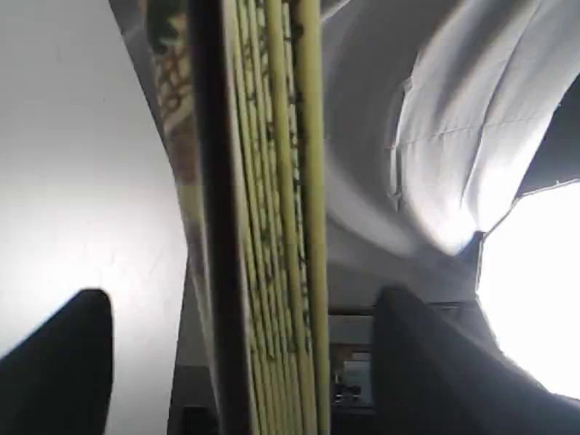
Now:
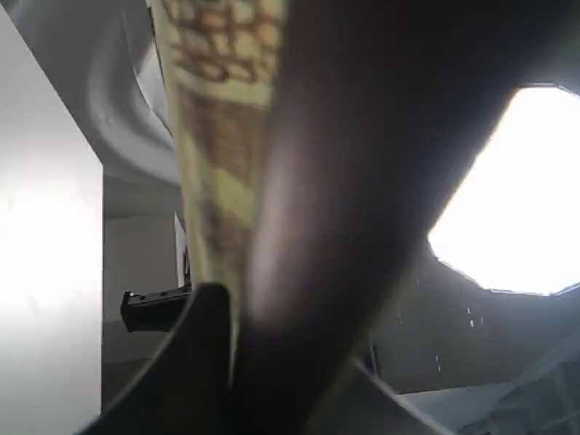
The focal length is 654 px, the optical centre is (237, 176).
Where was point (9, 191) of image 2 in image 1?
[114, 245]
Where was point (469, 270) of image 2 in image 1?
[536, 372]
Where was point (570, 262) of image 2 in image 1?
out of view
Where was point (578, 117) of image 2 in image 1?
out of view
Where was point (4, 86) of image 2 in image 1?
[125, 137]
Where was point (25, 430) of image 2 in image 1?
out of view
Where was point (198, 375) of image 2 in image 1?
on the gripper
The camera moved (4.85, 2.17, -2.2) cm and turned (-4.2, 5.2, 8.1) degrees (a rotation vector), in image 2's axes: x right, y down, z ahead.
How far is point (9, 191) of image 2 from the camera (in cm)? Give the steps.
In image 1: (114, 245)
Lens distortion: small
With the camera's turn undone = (114, 245) rotated by (4.2, -5.2, -8.1) degrees = (60, 219)
Parallax in x = 60 − 9 = 51 px
Pixels from centre = 60 − 237 = -177 px
Depth = (focal length × move right − pixels from centre × move ahead) ÷ parallax = (654 × 4.85 − (-177) × (-2.2)) ÷ 51 = (3171.9 − 389.4) ÷ 51 = 2782.5 ÷ 51 = 54.6 cm
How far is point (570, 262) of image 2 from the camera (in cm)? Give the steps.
In image 1: out of view, so can't triangulate
Depth ≈ 280.4 cm
